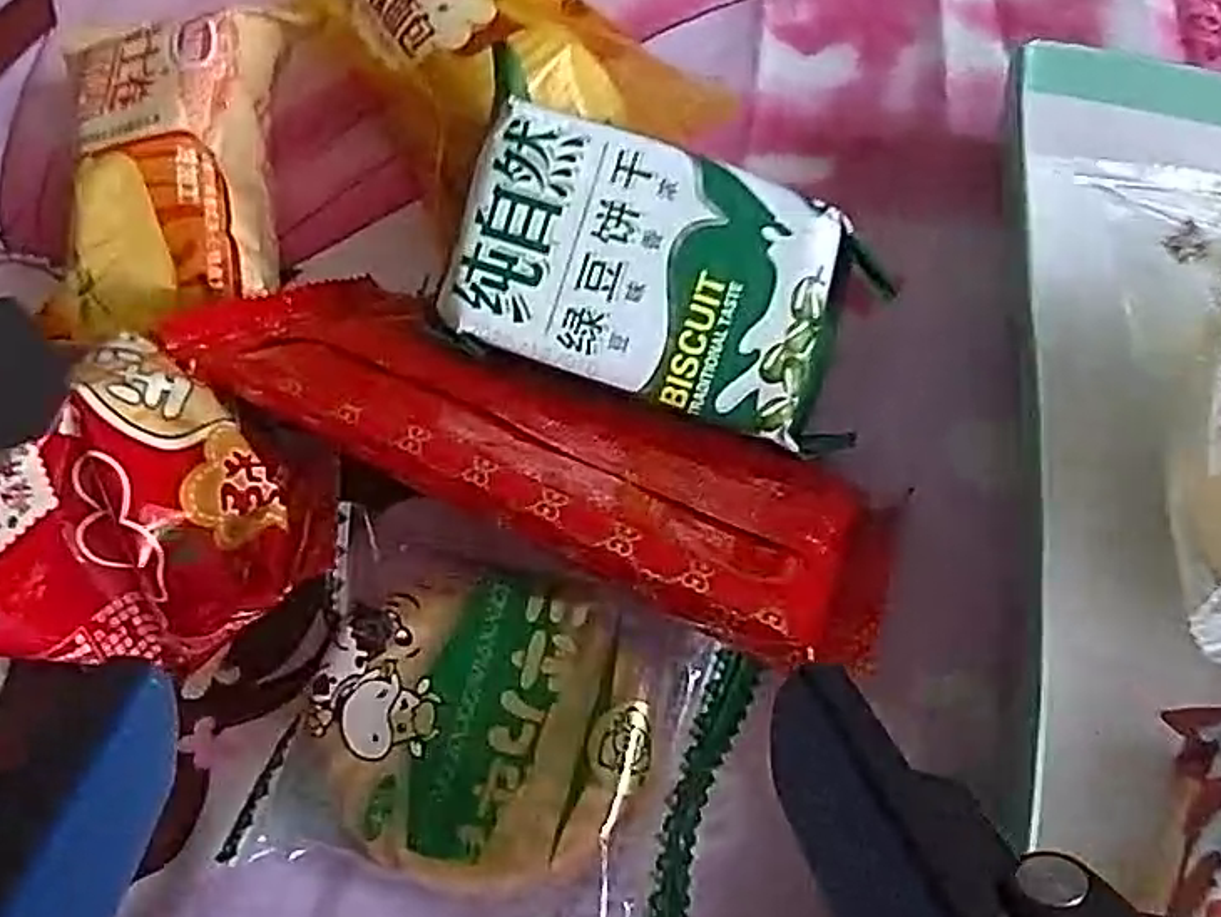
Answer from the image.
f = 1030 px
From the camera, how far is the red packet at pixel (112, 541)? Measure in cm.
14.7 centimeters
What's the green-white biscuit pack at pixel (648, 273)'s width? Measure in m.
0.041 meters
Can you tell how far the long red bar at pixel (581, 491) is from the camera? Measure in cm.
14.7 centimeters
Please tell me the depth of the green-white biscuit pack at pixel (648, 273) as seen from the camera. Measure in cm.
16.5 centimeters
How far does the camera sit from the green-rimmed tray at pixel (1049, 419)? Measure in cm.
14.6 centimeters
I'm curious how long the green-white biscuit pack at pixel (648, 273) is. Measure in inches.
2.6 inches
